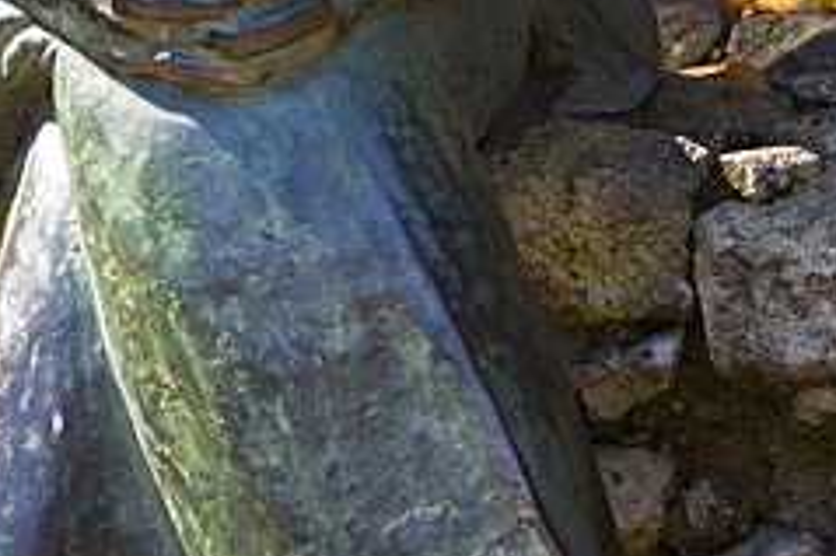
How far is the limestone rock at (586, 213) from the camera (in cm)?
310.5
